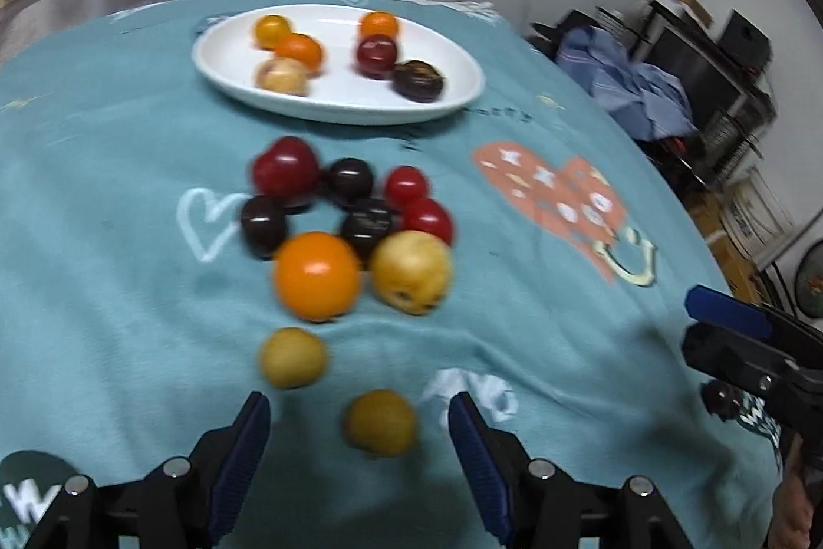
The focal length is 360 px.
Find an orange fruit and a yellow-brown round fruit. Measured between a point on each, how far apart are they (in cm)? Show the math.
Orange fruit: at (316, 272), depth ≈ 14.6 cm
Yellow-brown round fruit: at (411, 266), depth ≈ 15.3 cm
Offset across the image ≈ 4.0 cm
Depth offset = 15.3 - 14.6 = 0.7 cm
Total distance = √(offset across the image² + depth offset²) = √(4.0² + 0.7²) = 4.1 cm
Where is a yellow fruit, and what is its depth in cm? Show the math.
Position in the image: (293, 357)
Opposite edges: (259, 358), (327, 358)
Span in pixels = 327 - 259 = 68 px
Actual span ≈ 2.7 cm
Distance = focal length · actual span / span in pixels = 360 · 2.7 / 68 = 14.3 cm
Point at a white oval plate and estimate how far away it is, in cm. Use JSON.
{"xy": [228, 56], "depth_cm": 26.0}
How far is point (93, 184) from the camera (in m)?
0.18
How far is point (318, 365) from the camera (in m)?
0.14
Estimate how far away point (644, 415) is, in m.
0.17
